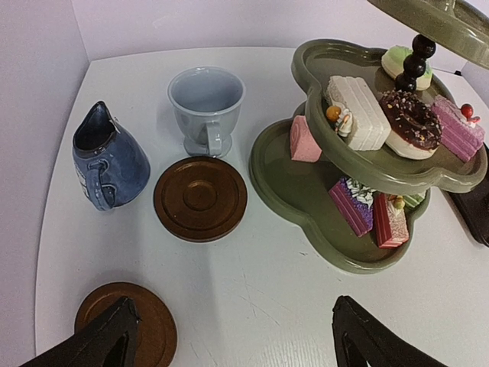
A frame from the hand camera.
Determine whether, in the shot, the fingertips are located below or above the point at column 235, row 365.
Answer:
above
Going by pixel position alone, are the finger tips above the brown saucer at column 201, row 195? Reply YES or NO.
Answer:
NO
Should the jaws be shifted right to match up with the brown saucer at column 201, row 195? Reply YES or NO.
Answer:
NO
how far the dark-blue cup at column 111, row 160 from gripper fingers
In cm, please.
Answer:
21.4 centimetres
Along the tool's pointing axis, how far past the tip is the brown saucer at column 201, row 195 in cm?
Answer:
20.4 centimetres
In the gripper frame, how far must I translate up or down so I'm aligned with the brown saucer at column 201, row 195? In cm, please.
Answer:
down: 5.9 centimetres
